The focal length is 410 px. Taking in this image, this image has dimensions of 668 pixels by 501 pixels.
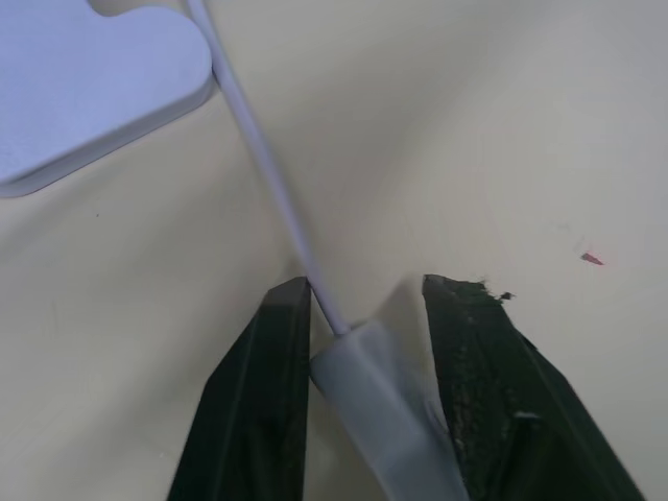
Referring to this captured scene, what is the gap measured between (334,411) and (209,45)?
11.6 cm

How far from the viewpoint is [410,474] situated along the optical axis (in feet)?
0.267

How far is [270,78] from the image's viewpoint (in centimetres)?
13.1

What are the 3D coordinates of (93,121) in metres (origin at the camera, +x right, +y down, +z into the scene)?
(-0.064, -0.035, 0.108)

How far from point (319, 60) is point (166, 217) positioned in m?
0.073

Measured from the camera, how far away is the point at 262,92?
129 millimetres

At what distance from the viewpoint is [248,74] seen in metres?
0.131

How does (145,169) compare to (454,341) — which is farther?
(145,169)

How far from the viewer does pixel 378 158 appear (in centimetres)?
12.8

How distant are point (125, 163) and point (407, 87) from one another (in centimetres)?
9.2

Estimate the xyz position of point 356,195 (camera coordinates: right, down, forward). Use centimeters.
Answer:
(0.7, -1.7, 12.3)

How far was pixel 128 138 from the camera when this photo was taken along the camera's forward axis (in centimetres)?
11.7

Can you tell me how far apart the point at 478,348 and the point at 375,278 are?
0.046 metres

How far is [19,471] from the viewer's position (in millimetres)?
92

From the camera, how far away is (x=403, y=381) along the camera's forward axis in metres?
0.094

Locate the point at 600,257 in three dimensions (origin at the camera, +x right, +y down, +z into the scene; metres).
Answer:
(0.084, 0.002, 0.128)

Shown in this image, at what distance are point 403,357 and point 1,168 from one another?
10.9 cm

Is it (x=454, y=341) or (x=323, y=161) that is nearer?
(x=454, y=341)

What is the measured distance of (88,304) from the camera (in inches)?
4.13

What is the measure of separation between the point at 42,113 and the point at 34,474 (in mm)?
88
